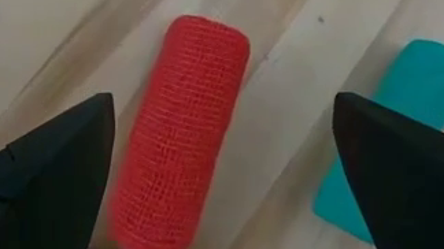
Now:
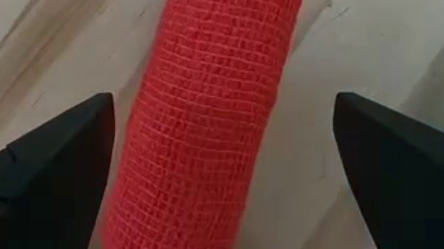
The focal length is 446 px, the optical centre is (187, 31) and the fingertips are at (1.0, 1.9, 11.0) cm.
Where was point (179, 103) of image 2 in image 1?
[168, 121]
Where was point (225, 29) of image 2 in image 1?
[200, 75]
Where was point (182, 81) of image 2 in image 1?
[171, 108]
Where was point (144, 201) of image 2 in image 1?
[143, 185]
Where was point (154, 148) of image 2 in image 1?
[150, 150]
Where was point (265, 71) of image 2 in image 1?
[224, 103]
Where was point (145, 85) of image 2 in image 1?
[145, 110]
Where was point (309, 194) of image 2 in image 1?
[251, 187]
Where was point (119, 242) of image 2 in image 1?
[125, 215]
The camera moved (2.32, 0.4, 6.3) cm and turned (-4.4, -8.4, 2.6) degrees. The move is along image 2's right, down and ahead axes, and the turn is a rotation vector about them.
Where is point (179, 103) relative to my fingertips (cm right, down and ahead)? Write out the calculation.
Same point in image 1: (168, 121)
Lens distortion: small
With the camera's turn undone = (168, 121) rotated by (4.4, 8.4, -2.6) degrees = (237, 85)
Parallax in x = 237 − 179 = 58 px
Pixels from centre = 237 − 187 = 50 px
Depth = (focal length × move right − pixels from centre × move ahead) / parallax = (446 × 2.32 − 50 × 6.3) / 58 = (1034.72 − 315) / 58 = 719.72 / 58 = 12.4 cm
Right of the camera = (x − centre x) × depth / focal length = (179 − 187) × 12.4 / 446 = -0.2 cm
Down from the camera = (y − centre y) × depth / focal length = (103 − 31) × 12.4 / 446 = 2.0 cm
From the fingertips = (right, down, depth) − fingertips = (-0.2, 2.0, 12.4) − (1.0, 1.9, 11.0) = (-1.2, 0.1, 1.4) cm
Between the fingers? maybe
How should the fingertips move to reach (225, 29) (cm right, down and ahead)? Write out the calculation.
Same point in image 1: (200, 75)
Lens distortion: small
With the camera's turn undone = (200, 75) rotated by (4.4, 8.4, -2.6) degrees = (267, 39)
Parallax in x = 267 − 225 = 42 px
Pixels from centre = 267 − 187 = 80 px
Depth = (focal length × move right − pixels from centre × move ahead) / parallax = (446 × 2.32 − 80 × 6.3) / 42 = (1034.72 − 504) / 42 = 530.72 / 42 = 12.6 cm
Right of the camera = (x − centre x) × depth / focal length = (225 − 187) × 12.6 / 446 = 1.1 cm
Down from the camera = (y − centre y) × depth / focal length = (29 − 31) × 12.6 / 446 = -0.1 cm
From the fingertips = (right, down, depth) − fingertips = (1.1, -0.1, 12.6) − (1.0, 1.9, 11.0) = (0.1, -2.0, 1.6) cm
Between the fingers? no
